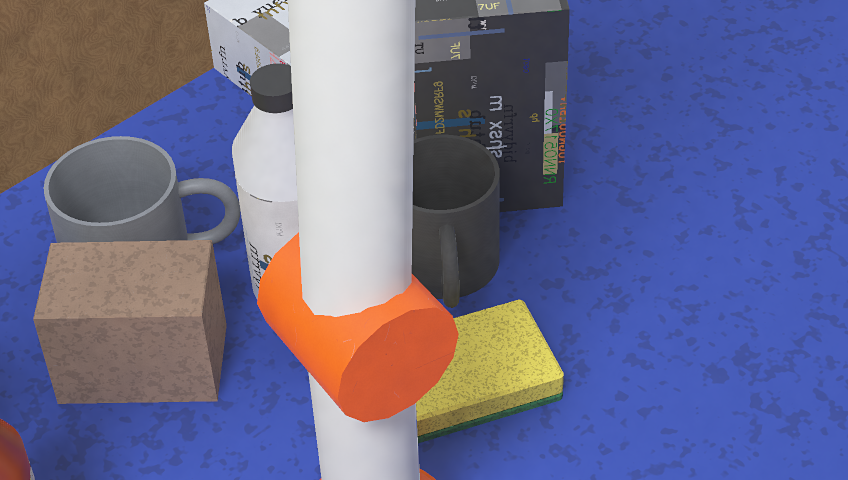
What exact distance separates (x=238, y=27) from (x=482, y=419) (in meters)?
0.360

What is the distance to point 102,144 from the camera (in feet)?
3.586

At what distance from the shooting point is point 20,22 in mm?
1535

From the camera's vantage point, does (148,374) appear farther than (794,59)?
No

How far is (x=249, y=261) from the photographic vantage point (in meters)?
1.080

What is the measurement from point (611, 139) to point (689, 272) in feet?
0.453

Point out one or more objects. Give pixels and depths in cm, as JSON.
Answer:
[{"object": "mug", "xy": [457, 232], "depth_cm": 105.2}, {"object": "sponge", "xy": [491, 373], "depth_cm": 101.6}]

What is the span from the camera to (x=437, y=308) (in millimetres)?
784

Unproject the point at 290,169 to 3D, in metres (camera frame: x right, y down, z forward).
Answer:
(-0.079, -0.042, 1.002)

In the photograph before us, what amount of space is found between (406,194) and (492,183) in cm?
31.5

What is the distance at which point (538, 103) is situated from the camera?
1083 millimetres

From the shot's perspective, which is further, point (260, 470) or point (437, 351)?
point (260, 470)

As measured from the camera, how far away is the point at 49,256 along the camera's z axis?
1.021 meters

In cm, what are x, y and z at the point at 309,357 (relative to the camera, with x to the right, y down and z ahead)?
(-5.4, 5.5, 79.3)

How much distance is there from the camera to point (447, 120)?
1.086m

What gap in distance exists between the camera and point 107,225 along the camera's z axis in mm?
1036

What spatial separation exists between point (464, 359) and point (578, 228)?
0.518ft

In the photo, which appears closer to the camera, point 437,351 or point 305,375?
point 437,351
